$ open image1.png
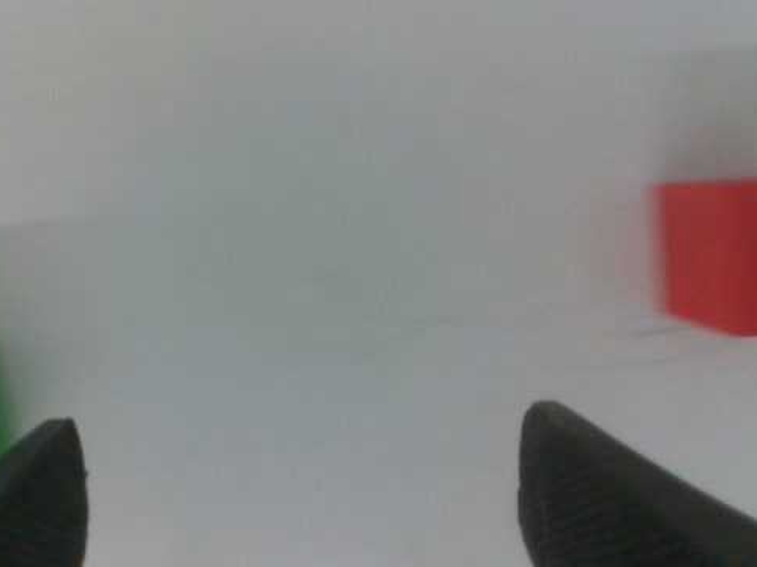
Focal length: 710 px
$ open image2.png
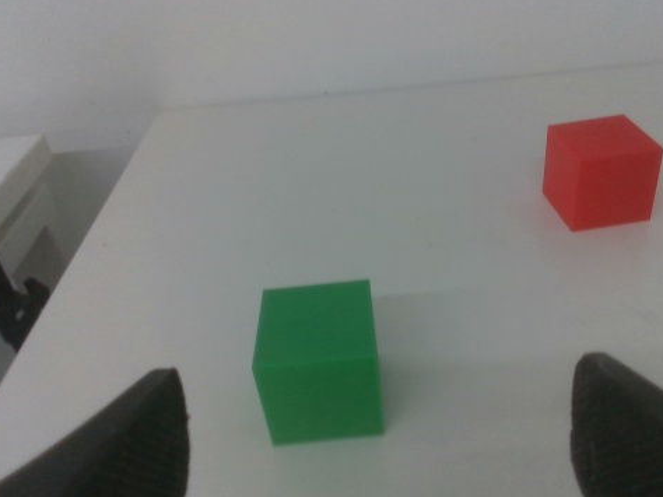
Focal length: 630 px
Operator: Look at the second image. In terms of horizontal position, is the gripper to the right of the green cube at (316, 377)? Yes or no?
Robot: yes
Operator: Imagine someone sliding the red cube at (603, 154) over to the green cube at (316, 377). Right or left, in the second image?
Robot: left
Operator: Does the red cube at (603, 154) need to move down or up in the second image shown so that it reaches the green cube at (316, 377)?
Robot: down
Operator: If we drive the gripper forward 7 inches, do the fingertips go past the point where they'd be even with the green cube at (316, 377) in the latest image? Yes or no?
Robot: yes
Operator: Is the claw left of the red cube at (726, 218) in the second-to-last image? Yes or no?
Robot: yes
